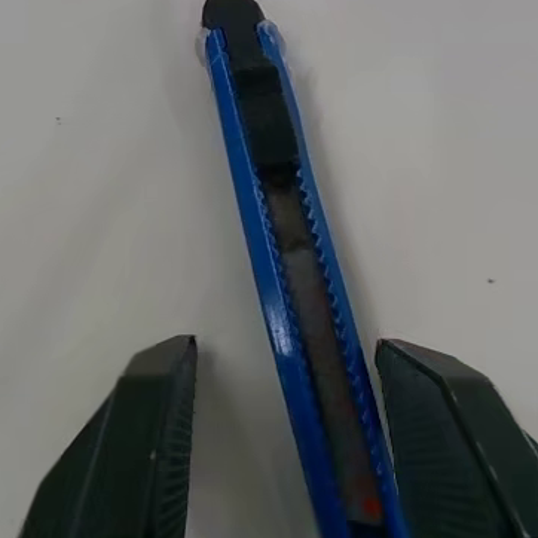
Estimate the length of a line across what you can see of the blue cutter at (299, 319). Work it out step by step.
True size: about 1.5 cm
Opposite edges: (268, 328), (348, 307)
Apparent size = sqrt((348 - 268)^2 + (328 - 307)^2) = 83 px
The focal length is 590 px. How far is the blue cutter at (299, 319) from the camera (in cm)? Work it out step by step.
Depth = focal length * true size / apparent size = 590 * 1.5 / 83 = 10.7 cm
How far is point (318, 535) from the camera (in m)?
0.093
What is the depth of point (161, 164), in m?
0.111
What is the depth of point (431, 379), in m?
0.078
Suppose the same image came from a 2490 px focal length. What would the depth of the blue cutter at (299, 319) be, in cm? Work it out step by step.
Depth = focal length * true size / apparent size = 2490 * 1.5 / 83 = 45.0 cm
